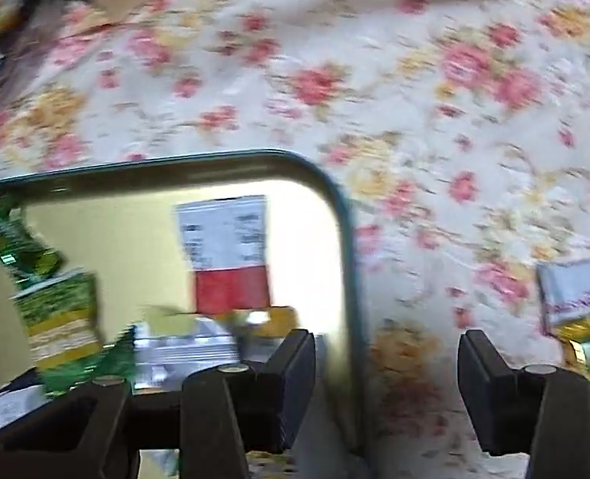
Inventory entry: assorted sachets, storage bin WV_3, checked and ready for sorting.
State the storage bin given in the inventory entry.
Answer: Bin WV_3
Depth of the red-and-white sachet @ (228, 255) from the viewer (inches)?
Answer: 10.8 in
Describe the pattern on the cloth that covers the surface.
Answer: It has pink, red and yellow flowers scattered over a pale background.
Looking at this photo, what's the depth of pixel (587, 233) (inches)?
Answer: 10.3 in
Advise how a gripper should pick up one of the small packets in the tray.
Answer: Pinch it gently by an edge so the thin wrapper doesn't tear and the contents aren't crushed.
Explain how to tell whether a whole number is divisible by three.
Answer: Add up its digits, and if that sum is divisible by three, so is the number.
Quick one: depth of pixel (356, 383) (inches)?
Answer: 10.4 in
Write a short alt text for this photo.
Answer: A gripper hovers over a tray of small, colourful packets on a flowery cloth.
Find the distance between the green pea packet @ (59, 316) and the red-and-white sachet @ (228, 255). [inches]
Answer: 3.8 in
